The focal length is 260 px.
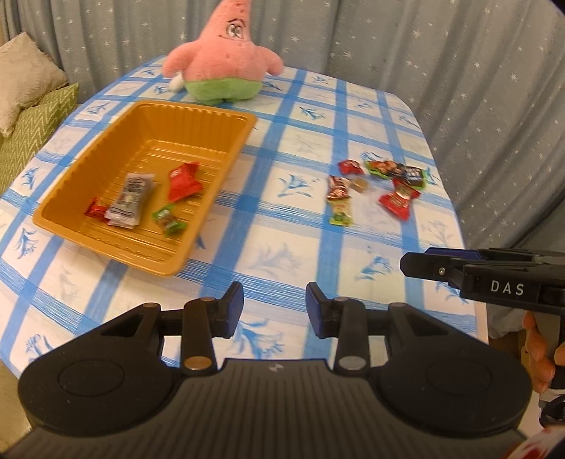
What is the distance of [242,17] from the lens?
0.384 metres

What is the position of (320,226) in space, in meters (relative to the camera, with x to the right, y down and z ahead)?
(0.056, 0.004, 0.330)

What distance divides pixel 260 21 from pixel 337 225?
2.333 ft

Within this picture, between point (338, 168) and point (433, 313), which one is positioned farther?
point (338, 168)

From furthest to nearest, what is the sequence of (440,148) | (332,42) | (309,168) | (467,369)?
(440,148) > (332,42) > (309,168) > (467,369)

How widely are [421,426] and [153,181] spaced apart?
376 millimetres

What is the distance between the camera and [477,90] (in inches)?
23.46

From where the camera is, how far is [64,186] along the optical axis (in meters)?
0.245

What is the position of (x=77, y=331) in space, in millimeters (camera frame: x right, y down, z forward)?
(-211, 115, 204)

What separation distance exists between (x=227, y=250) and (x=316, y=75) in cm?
59.9

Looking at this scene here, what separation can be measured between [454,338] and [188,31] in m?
0.918

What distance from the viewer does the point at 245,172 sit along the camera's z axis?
373 millimetres

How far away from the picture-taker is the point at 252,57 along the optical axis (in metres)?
0.412

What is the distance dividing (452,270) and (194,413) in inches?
6.32

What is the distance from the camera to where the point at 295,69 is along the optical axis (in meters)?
0.663

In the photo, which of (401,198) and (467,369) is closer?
(467,369)

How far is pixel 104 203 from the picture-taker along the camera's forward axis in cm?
30.6

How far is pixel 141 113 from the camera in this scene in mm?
362

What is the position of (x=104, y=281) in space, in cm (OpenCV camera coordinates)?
(-19.2, 6.5, 24.6)

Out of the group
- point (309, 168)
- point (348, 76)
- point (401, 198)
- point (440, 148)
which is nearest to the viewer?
point (401, 198)

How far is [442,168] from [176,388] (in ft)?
3.630

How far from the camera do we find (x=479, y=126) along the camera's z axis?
0.678 metres
